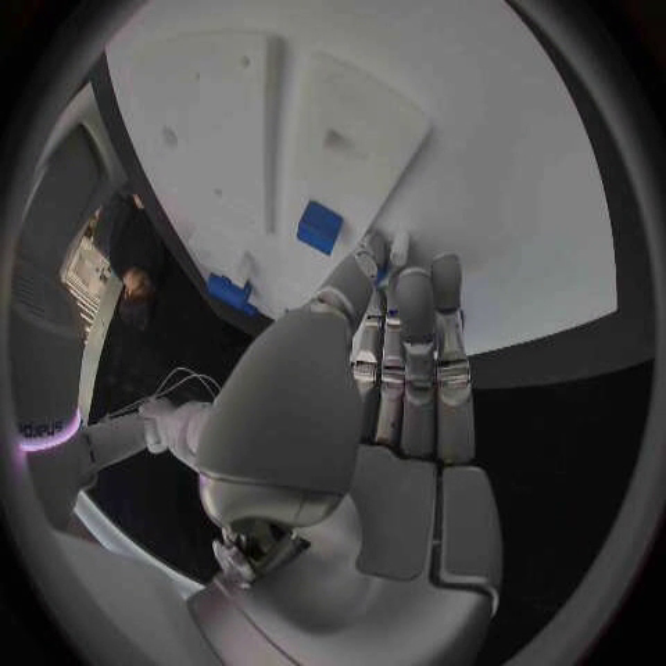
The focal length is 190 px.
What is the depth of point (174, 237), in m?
0.23
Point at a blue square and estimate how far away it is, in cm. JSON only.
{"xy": [318, 226], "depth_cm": 9.1}
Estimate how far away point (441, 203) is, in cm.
7.6
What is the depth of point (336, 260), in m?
0.14
